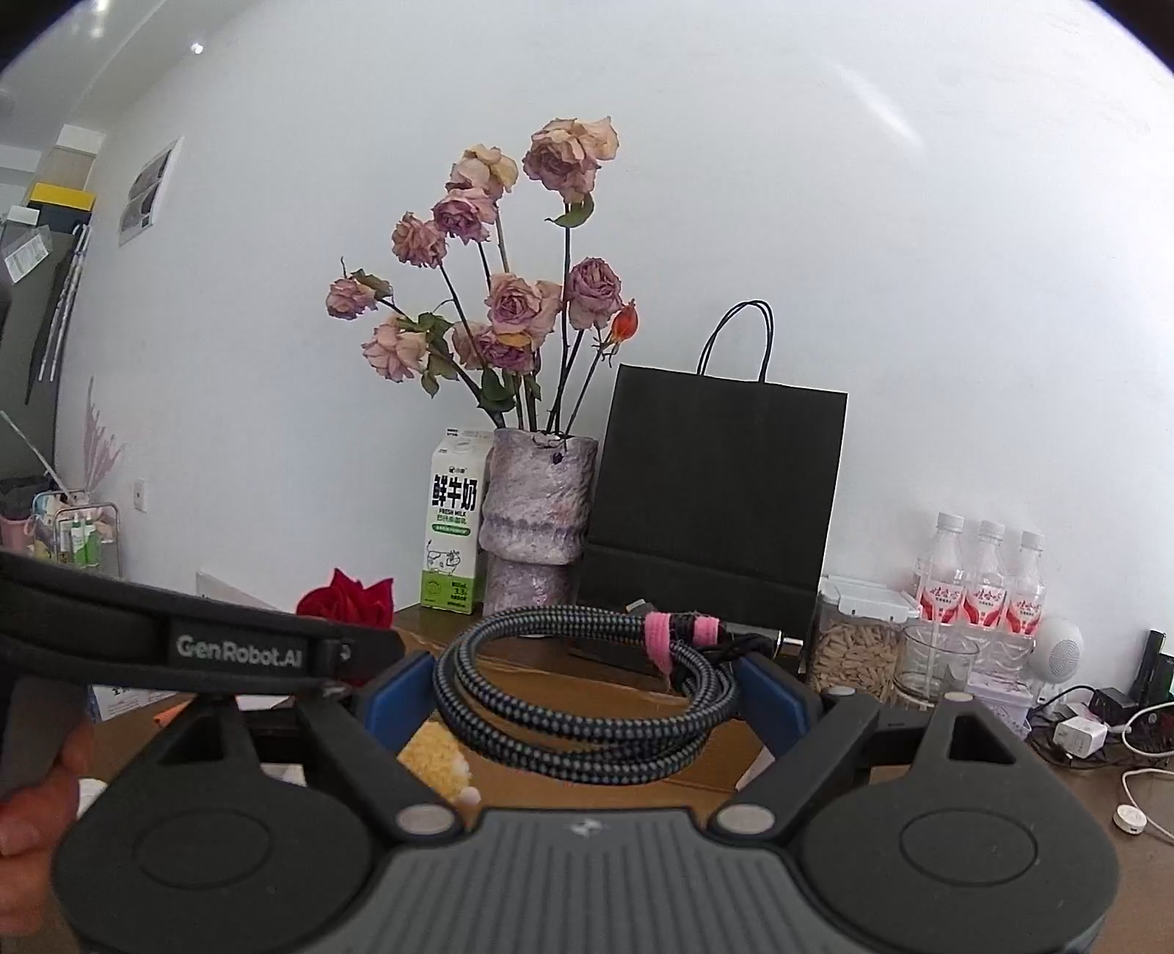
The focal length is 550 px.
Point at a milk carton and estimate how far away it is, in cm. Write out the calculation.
Pixel: (450, 581)
Edges: (449, 610), (464, 430)
Apparent size = √((464 - 449)² + (610 - 430)²) = 181 px
True size ≈ 23.1 cm
Distance from the camera = focal length · true size / apparent size = 550 · 23.1 / 181 = 70.2 cm
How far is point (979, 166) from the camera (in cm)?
47.0
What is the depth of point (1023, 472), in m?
0.513
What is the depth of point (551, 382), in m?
0.618
